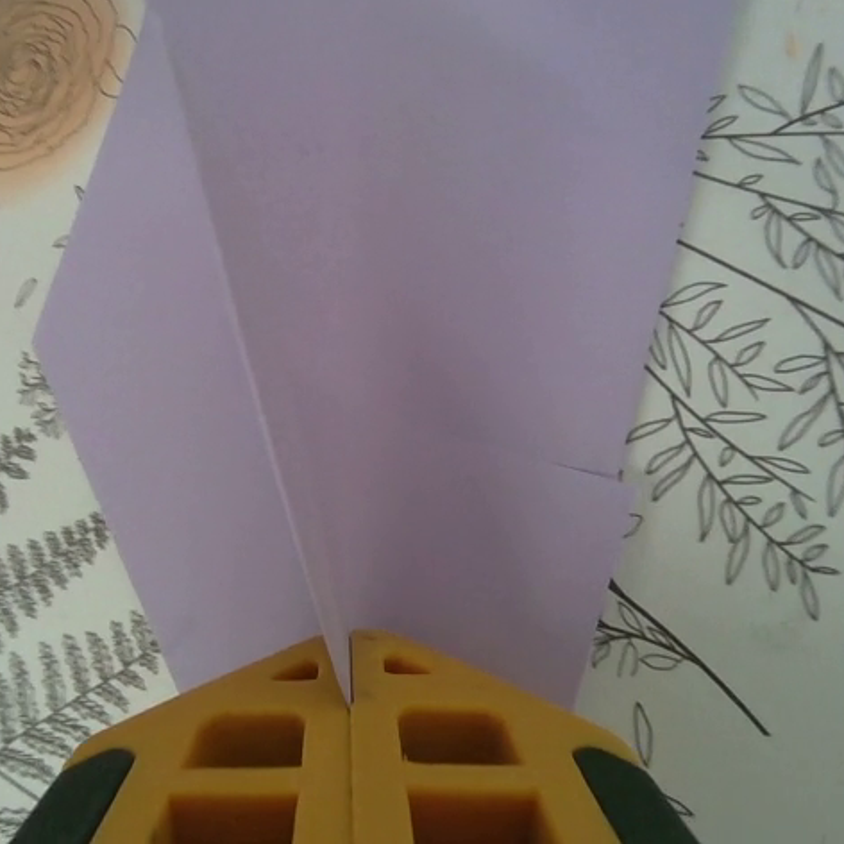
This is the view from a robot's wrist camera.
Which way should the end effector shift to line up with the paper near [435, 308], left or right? right
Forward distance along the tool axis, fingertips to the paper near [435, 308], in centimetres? 3.0
